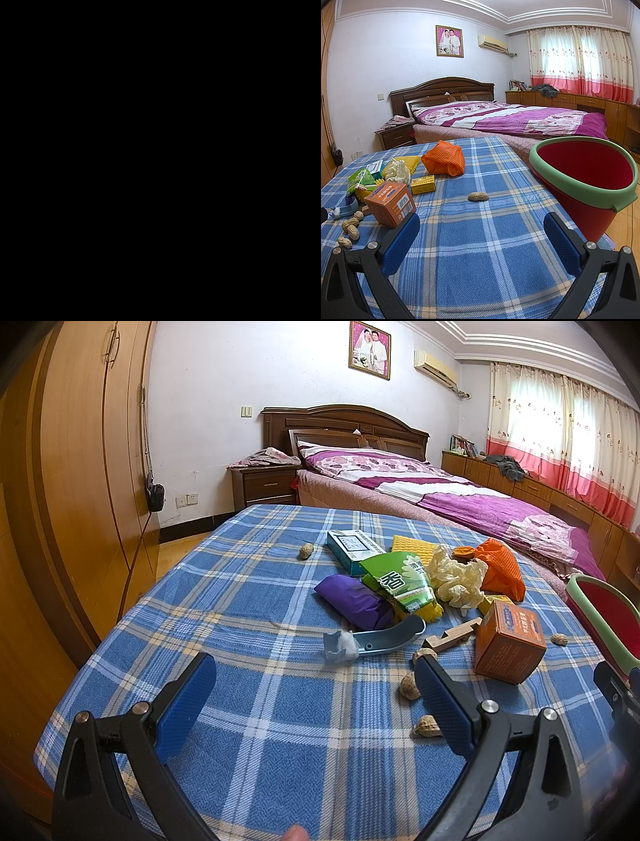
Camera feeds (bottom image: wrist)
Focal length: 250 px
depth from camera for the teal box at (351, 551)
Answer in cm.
About 27.4 centimeters.
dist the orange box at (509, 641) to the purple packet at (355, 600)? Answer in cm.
About 12.4 centimeters.
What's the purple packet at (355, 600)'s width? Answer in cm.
About 3.1 centimeters.
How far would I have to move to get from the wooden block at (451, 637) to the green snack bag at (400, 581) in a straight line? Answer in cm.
About 6.4 centimeters.
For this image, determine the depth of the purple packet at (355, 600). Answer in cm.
About 19.3 centimeters.
